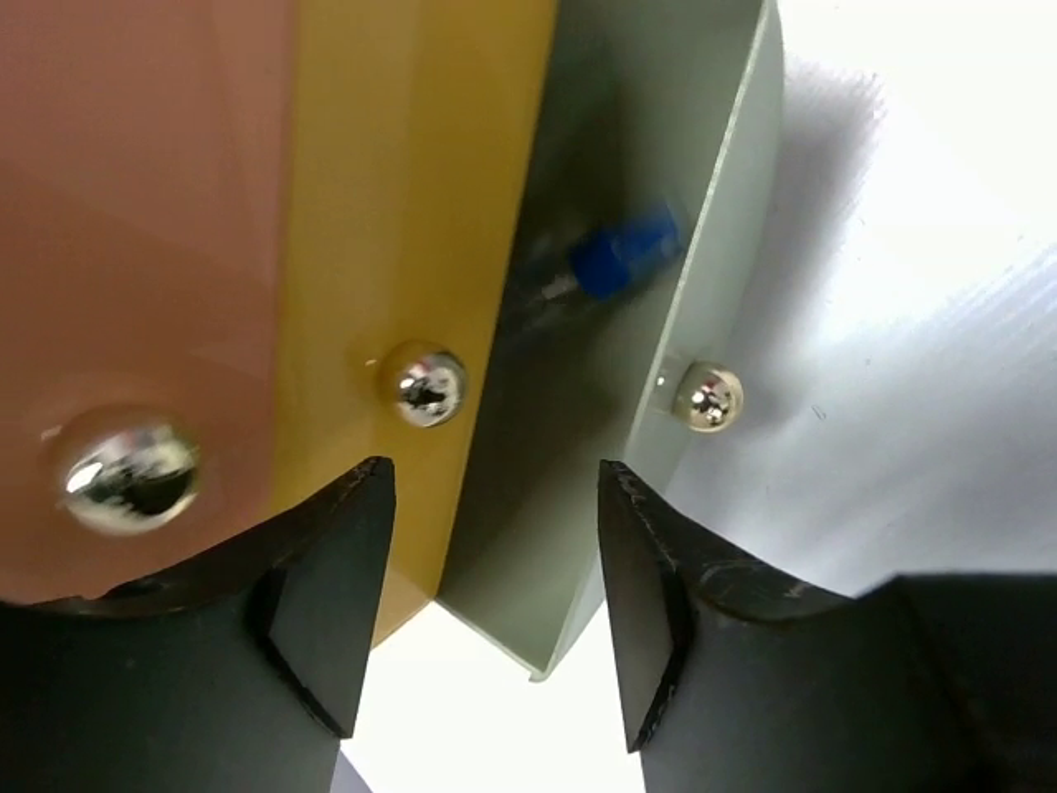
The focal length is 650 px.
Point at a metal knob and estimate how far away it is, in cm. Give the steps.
Pixel: (423, 375)
Edge pixels: (425, 346), (425, 427)
Span in the image = 427 − 346 = 81 px
Physical span ≈ 2.1 cm
Distance = focal length × physical span / span in the image = 650 × 2.1 / 81 = 16.9 cm
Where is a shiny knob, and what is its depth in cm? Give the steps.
Pixel: (129, 483)
Edge pixels: (129, 428), (129, 534)
Span in the image = 534 − 428 = 106 px
Physical span ≈ 1.9 cm
Distance = focal length × physical span / span in the image = 650 × 1.9 / 106 = 11.7 cm
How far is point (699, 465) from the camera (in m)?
0.277
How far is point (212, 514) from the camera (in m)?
0.138
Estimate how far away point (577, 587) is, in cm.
23.6
